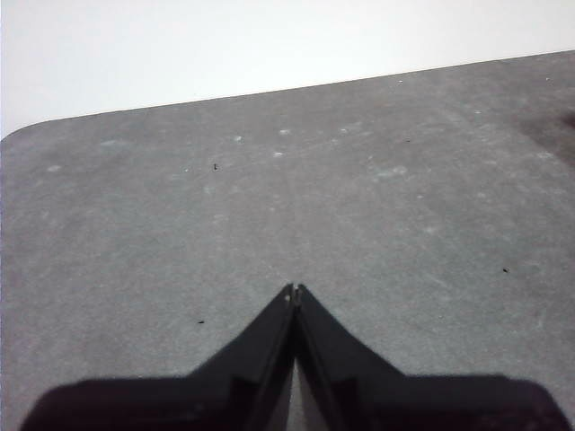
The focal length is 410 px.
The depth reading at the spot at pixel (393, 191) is 15.7 inches.
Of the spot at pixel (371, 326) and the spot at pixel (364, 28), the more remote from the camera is the spot at pixel (364, 28).
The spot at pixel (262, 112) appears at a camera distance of 24.8 inches.
